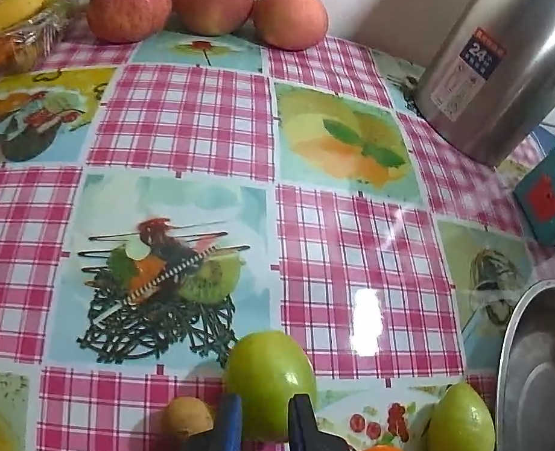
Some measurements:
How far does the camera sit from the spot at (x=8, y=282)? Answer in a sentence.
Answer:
Relative to the camera, the spot at (x=8, y=282) sits at a depth of 0.161 m.
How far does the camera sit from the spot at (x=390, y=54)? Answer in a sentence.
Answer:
Relative to the camera, the spot at (x=390, y=54) sits at a depth of 0.416 m.
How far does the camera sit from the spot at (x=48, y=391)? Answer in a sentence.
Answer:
Relative to the camera, the spot at (x=48, y=391) sits at a depth of 0.139 m.
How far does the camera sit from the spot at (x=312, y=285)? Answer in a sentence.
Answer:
Relative to the camera, the spot at (x=312, y=285) sits at a depth of 0.207 m.
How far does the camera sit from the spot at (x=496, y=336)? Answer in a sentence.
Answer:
Relative to the camera, the spot at (x=496, y=336) sits at a depth of 0.227 m.
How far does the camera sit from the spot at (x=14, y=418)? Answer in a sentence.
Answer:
Relative to the camera, the spot at (x=14, y=418) sits at a depth of 0.126 m.
